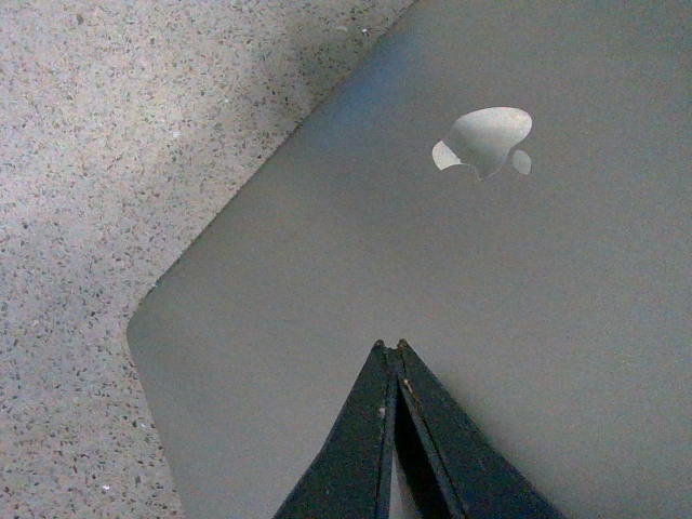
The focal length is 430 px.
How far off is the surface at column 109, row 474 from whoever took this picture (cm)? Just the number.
19.1
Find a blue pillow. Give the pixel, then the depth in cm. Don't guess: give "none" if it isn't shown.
none
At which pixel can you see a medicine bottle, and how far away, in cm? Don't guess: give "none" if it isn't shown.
none
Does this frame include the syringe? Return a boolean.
false
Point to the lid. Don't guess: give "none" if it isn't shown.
column 302, row 260
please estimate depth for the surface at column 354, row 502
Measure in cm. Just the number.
5.8
